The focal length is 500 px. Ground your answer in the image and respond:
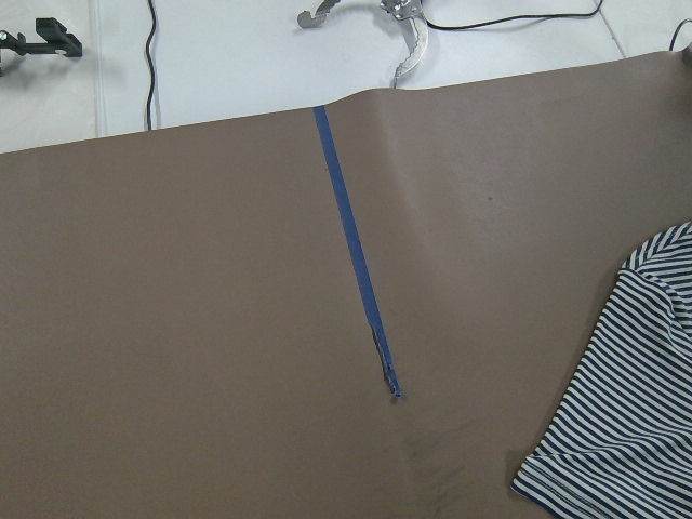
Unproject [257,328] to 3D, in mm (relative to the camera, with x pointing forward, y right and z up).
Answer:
(367, -65, -48)

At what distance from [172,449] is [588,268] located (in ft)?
1.114

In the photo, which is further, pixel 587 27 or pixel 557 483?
pixel 587 27

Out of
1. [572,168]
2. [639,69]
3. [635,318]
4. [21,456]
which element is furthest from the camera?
[639,69]

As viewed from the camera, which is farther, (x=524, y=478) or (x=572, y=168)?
(x=572, y=168)

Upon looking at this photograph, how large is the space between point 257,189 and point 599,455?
0.319 meters

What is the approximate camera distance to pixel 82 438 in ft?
1.089

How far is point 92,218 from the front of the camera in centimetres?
38.7

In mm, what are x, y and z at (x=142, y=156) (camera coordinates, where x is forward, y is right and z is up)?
(409, -166, 86)

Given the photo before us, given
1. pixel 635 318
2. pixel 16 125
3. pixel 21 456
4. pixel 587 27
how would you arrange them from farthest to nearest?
pixel 587 27, pixel 16 125, pixel 635 318, pixel 21 456

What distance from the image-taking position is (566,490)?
33.9cm

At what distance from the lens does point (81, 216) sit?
387 millimetres

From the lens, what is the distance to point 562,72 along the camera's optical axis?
47.1 cm

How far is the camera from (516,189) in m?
0.423

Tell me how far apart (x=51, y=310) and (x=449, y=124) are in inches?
13.73

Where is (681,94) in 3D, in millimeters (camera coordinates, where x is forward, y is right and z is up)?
(472, 317, 159)

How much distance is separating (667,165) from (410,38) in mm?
321

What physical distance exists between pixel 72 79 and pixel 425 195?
412 mm

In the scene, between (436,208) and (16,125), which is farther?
(16,125)

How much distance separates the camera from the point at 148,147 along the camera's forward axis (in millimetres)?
412

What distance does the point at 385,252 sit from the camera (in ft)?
1.294

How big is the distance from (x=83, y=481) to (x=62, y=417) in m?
0.045

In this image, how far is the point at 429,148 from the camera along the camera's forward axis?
1.414 feet
